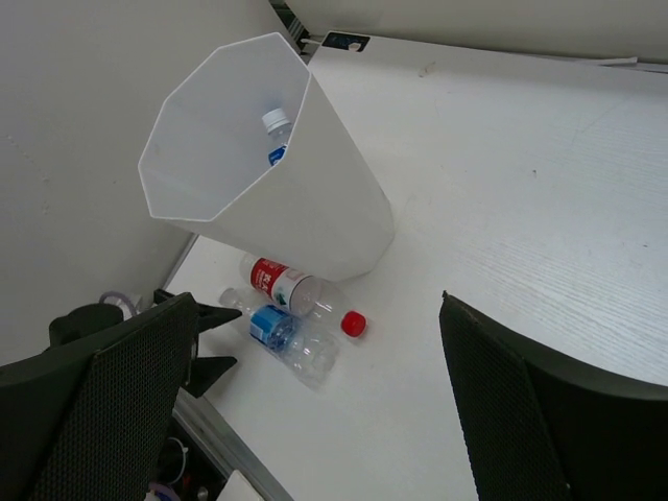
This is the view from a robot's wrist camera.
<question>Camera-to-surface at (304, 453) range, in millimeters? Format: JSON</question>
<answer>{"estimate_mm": 551}</answer>
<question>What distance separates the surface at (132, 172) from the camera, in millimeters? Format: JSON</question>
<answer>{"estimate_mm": 746}</answer>
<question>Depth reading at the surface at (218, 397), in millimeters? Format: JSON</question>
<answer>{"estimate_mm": 654}</answer>
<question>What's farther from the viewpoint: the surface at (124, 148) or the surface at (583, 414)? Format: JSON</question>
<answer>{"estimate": "surface at (124, 148)"}</answer>
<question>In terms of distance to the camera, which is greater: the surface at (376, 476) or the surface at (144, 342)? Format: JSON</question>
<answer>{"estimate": "surface at (376, 476)"}</answer>
